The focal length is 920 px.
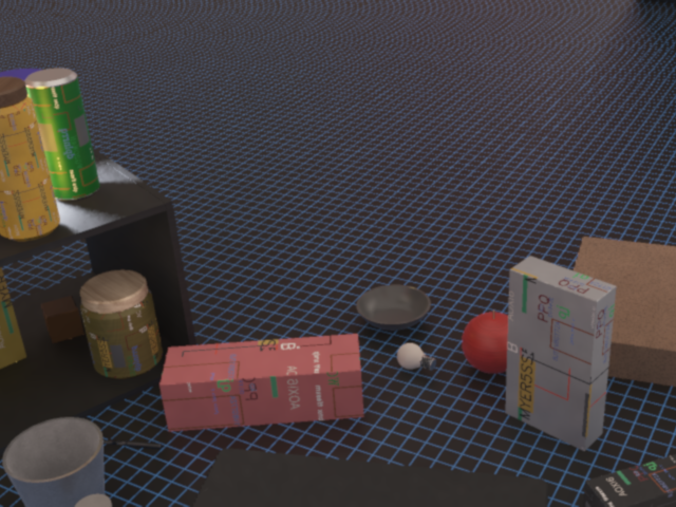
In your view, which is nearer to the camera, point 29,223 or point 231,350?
point 29,223

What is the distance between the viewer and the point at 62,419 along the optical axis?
88.1 cm

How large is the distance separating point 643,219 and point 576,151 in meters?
0.266

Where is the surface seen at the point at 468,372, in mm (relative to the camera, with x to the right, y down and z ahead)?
(148, 135, 1042)

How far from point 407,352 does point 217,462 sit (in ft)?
0.822

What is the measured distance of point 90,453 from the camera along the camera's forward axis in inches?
34.89

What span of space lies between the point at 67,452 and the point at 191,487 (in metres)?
0.124

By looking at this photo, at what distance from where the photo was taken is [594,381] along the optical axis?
87.9 centimetres

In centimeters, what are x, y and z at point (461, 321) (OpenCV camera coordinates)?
(15.2, 8.4, 113.4)

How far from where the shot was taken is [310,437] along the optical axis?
37.86 inches

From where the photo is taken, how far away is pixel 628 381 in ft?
3.303

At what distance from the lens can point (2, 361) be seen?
109.4 cm

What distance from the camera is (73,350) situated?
1121 mm

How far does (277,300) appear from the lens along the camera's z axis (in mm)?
1206

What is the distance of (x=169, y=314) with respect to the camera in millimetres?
1089

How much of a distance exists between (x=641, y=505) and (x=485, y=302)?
46.2 centimetres

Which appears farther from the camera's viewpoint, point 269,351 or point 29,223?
point 269,351

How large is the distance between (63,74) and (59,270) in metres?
0.432

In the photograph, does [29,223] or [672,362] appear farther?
[672,362]

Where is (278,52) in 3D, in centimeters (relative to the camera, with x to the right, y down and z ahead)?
(-14.2, -47.9, 219.4)

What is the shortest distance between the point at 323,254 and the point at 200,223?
8.91 inches
